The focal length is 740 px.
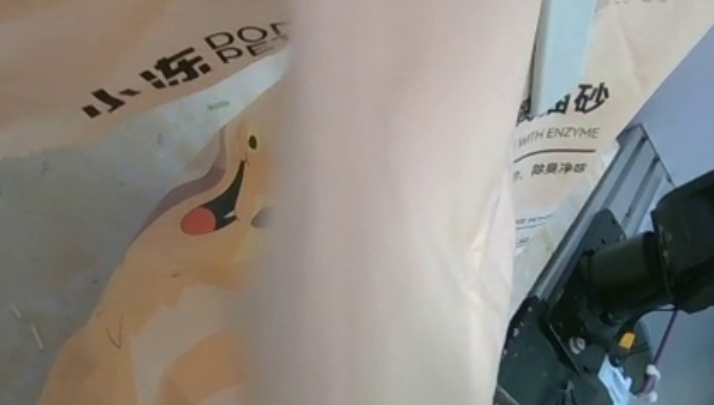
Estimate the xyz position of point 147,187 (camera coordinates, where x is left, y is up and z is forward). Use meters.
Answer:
(0.095, 0.007, 0.352)

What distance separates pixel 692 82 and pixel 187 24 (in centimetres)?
76.1

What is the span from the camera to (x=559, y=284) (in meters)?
0.581

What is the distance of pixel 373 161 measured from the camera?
7.1cm

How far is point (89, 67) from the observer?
0.597 ft

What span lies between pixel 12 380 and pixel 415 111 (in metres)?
0.256

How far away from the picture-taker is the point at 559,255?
605 mm

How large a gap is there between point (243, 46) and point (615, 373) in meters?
0.501

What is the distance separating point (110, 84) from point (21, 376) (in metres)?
0.148

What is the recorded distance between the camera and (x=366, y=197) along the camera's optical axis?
70 mm

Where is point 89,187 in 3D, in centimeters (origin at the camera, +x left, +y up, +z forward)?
(11.4, 0.6, 33.3)

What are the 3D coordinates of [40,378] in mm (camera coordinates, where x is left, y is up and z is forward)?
(118, -66, 287)

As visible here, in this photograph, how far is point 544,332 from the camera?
1.767ft

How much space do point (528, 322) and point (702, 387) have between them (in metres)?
0.292

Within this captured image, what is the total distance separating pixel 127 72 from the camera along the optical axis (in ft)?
0.607

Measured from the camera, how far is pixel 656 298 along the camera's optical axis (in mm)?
558

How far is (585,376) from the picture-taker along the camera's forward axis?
1.788 feet

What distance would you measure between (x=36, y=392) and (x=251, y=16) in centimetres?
18.3

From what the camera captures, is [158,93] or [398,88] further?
[158,93]
